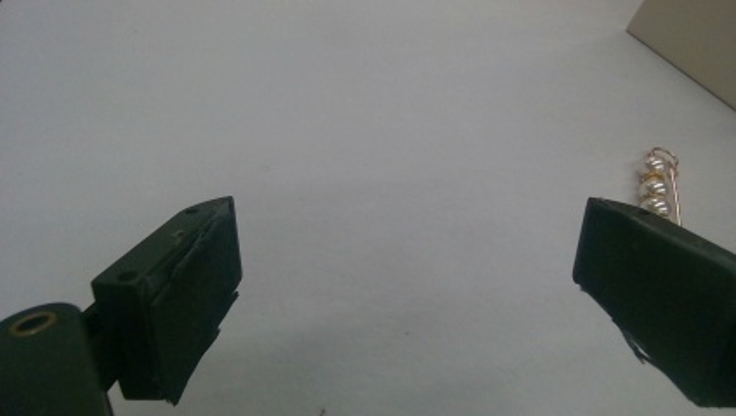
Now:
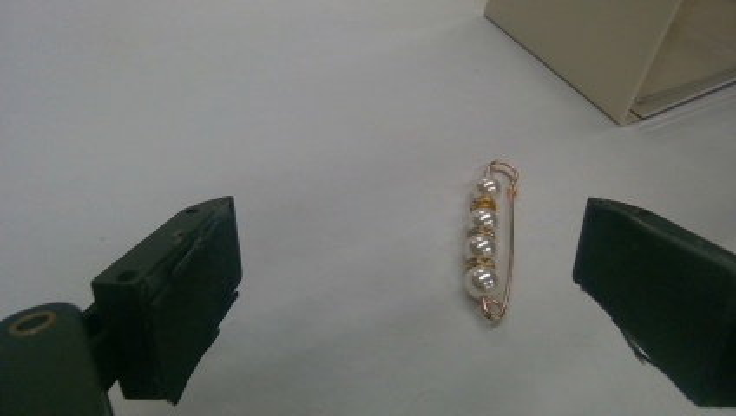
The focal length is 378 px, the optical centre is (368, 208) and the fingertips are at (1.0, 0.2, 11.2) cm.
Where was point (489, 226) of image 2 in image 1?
[663, 193]
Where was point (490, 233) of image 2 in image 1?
[664, 198]
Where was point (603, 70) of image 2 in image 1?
out of view
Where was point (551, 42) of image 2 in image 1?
[700, 57]
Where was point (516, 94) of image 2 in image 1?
[666, 99]
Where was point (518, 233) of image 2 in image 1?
[684, 205]
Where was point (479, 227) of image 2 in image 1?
[653, 194]
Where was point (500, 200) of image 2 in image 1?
[666, 177]
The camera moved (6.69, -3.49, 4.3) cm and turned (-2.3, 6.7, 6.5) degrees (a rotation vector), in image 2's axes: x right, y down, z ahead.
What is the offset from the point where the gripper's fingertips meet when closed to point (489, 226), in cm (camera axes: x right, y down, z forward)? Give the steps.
Same point in image 1: (663, 193)
Lens distortion: small
With the camera's turn undone = (663, 193) rotated by (2.3, -6.7, -6.5) degrees = (595, 151)
Parallax in x = 595 - 489 = 106 px
Pixels from centre = 595 - 368 = 227 px
Depth = (focal length · move right - pixels from centre · move ahead) / parallax = (378 · 6.69 - 227 · 4.3) / 106 = (2528.82 - 976.1) / 106 = 1552.72 / 106 = 14.6 cm
Right of the camera = (x - centre x) · depth / focal length = (489 - 368) · 14.6 / 378 = 4.7 cm
Down from the camera = (y - centre y) · depth / focal length = (226 - 208) · 14.6 / 378 = 0.7 cm
Offset = (right, down, depth) - fingertips = (4.7, 0.7, 14.6) - (1.0, 0.2, 11.2) = (3.7, 0.5, 3.4) cm
Between the fingers? no
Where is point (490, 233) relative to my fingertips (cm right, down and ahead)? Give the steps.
Same point in image 1: (664, 198)
Lens distortion: small
With the camera's turn undone = (664, 198) rotated by (2.3, -6.7, -6.5) degrees = (596, 156)
Parallax in x = 596 - 490 = 106 px
Pixels from centre = 596 - 368 = 228 px
Depth = (focal length · move right - pixels from centre · move ahead) / parallax = (378 · 6.69 - 228 · 4.3) / 106 = (2528.82 - 980.4) / 106 = 1548.42 / 106 = 14.6 cm
Right of the camera = (x - centre x) · depth / focal length = (490 - 368) · 14.6 / 378 = 4.7 cm
Down from the camera = (y - centre y) · depth / focal length = (233 - 208) · 14.6 / 378 = 1.0 cm
Offset = (right, down, depth) - fingertips = (4.7, 1.0, 14.6) - (1.0, 0.2, 11.2) = (3.7, 0.8, 3.4) cm
Between the fingers? no
